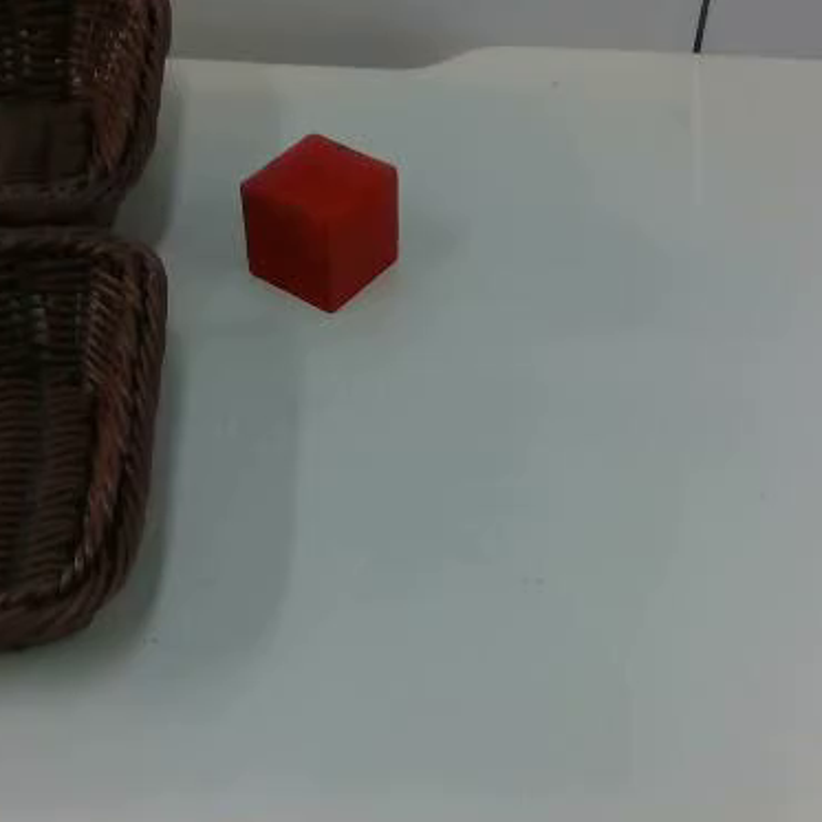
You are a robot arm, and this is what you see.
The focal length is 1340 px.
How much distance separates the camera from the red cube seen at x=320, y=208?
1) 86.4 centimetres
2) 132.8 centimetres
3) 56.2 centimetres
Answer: 3
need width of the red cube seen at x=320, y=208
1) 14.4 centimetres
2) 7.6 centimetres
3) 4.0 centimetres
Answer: 2
